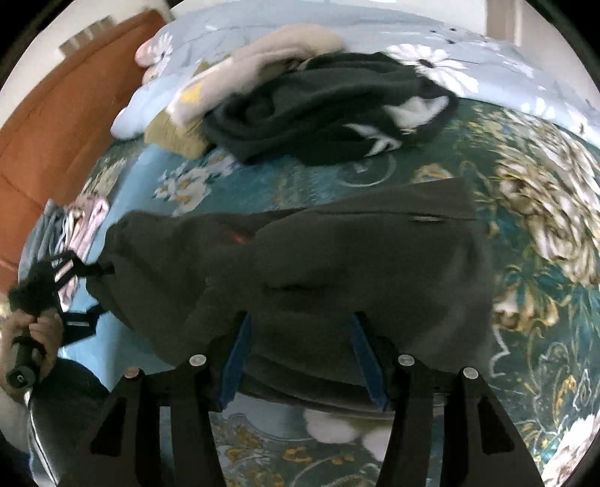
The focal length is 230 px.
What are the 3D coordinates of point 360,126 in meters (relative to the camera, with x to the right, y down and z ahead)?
(0.078, -0.163, 0.246)

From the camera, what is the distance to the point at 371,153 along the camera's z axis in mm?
257

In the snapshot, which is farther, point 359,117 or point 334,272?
point 359,117

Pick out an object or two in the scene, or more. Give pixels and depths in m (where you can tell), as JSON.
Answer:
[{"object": "light-blue quilt", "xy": [486, 49]}, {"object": "brown headboard", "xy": [56, 123]}, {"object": "black garment", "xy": [318, 112], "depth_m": 0.236}]

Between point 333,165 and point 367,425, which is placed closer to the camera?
point 367,425

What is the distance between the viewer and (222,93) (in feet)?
0.758

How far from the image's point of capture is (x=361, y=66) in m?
0.247

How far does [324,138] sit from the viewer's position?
0.255 metres

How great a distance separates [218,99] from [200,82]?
4.4 centimetres

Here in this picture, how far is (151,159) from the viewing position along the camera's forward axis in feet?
1.528

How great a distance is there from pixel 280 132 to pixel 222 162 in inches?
5.73

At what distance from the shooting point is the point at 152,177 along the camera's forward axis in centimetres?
41.9

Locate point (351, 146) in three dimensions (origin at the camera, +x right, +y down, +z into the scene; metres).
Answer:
(0.066, -0.138, 0.256)

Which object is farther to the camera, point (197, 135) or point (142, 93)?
point (142, 93)

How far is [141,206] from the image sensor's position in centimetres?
38.6

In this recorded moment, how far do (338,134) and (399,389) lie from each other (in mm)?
273

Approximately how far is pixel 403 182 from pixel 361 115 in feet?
0.324

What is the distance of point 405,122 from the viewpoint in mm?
232
